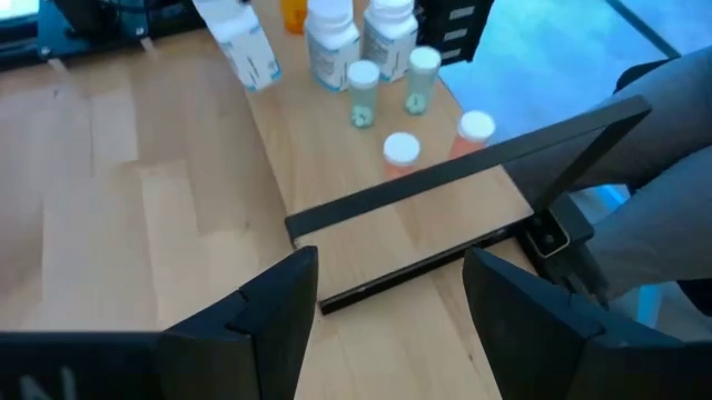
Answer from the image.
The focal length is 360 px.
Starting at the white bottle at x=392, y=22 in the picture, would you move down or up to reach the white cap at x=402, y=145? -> down
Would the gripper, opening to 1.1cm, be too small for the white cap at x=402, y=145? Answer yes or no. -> yes
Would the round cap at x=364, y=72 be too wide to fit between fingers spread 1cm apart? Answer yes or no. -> yes
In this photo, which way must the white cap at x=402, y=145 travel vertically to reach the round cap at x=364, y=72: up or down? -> up
